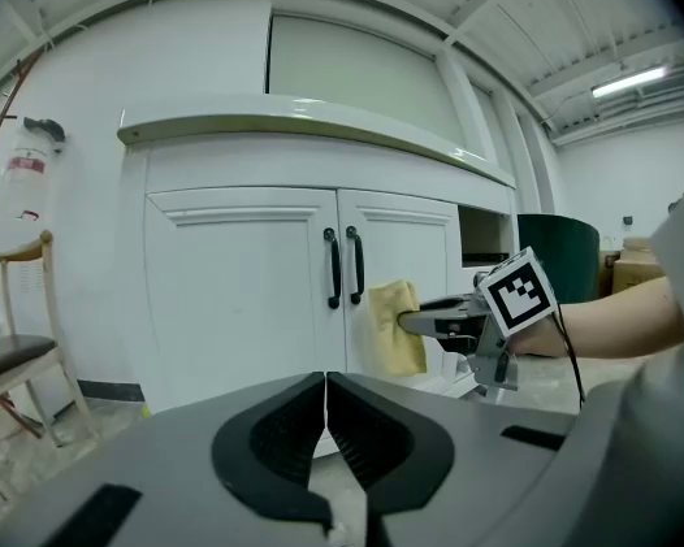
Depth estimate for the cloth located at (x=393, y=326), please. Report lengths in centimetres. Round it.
Looks like 29 centimetres.
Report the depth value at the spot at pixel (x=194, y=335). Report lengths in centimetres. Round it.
About 23 centimetres from the camera.
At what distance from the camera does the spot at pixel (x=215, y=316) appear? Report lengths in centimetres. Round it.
It's 24 centimetres away.
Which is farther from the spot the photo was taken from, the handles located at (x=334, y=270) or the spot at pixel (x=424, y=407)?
The handles located at (x=334, y=270) lies farther out.
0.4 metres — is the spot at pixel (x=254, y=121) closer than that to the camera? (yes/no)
Yes
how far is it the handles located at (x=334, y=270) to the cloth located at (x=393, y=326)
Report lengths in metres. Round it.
Approximately 0.12 metres.
